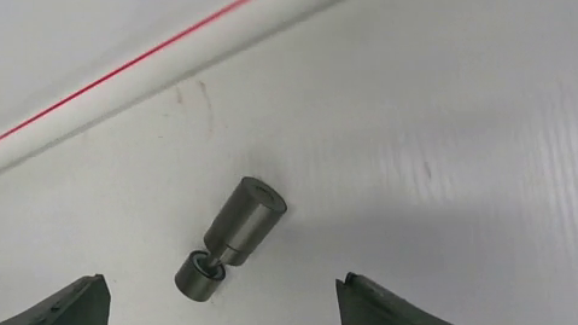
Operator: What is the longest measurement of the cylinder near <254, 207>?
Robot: Best guess, 0.046m.
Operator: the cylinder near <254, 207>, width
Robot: Around 0.026m across.
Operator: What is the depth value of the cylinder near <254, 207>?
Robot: Estimated at 0.228m.
